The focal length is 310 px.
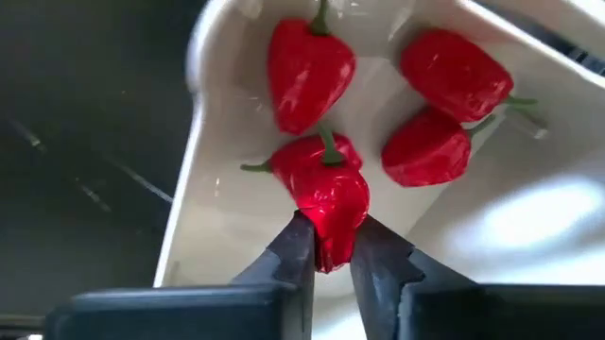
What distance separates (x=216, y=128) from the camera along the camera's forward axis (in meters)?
0.129

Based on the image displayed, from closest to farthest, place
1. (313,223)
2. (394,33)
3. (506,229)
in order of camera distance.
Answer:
(313,223), (394,33), (506,229)

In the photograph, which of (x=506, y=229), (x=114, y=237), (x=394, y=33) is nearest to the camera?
(x=394, y=33)

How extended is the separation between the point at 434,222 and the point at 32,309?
0.250 metres

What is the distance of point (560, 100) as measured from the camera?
0.364ft

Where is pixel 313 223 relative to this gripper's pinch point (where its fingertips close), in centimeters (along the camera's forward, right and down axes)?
(-1.9, -0.9, -0.3)

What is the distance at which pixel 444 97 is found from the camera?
11.3 cm

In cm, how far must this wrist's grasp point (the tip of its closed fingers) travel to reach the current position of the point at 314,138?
3.8

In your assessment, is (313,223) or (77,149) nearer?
(313,223)

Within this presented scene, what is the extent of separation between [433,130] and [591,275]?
0.244ft

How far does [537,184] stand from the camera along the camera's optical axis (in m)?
0.128

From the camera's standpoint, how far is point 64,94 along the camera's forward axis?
0.378 feet

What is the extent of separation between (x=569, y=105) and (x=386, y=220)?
0.097 meters

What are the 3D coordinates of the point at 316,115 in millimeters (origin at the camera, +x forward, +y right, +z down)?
(107, 3, -19)

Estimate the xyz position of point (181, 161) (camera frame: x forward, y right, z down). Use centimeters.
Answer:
(14.0, -5.7, -0.5)

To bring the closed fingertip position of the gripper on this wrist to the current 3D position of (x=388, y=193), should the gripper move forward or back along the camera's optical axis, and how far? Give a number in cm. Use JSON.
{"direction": "forward", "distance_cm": 5.3}

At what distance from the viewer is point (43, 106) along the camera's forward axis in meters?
0.117

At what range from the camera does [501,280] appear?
13.2 centimetres

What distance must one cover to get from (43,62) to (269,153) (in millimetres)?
88

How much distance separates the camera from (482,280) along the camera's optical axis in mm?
139

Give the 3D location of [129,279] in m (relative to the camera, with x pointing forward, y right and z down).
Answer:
(0.186, -0.109, 0.066)

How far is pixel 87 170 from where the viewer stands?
136 mm

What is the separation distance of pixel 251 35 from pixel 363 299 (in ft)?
0.309

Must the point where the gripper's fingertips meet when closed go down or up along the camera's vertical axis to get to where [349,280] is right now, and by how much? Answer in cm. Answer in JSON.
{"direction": "down", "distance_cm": 5.1}

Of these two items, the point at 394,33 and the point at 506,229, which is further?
the point at 506,229

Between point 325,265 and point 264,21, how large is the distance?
0.276 ft
